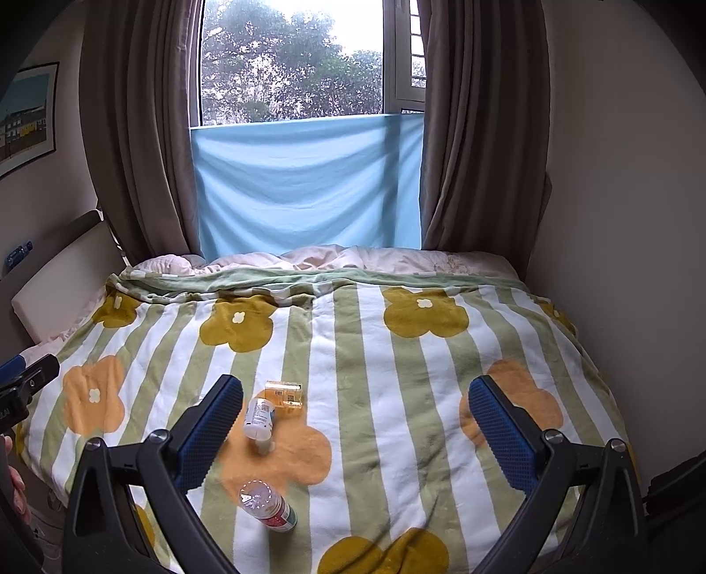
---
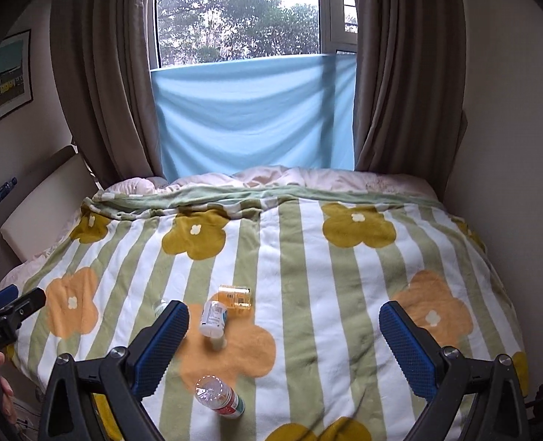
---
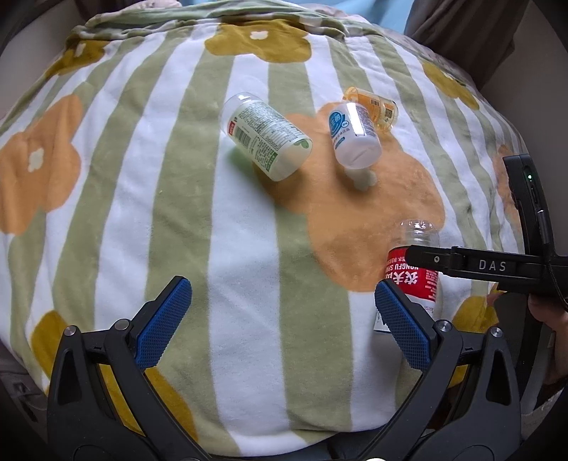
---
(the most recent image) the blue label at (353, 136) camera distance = 23.3 centimeters
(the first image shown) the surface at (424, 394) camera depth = 58.4 centimeters
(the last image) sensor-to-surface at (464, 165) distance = 33.1 centimeters
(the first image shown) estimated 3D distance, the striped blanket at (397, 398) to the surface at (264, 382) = 31.9 centimeters
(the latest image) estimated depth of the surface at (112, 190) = 21.7 centimeters
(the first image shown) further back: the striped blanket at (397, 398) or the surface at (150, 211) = the surface at (150, 211)
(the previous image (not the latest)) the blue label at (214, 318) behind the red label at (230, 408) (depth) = 17.2 centimeters
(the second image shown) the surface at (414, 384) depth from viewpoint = 6.0 centimeters
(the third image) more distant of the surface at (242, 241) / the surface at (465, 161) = the surface at (465, 161)
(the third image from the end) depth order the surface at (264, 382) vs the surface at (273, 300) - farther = the surface at (273, 300)
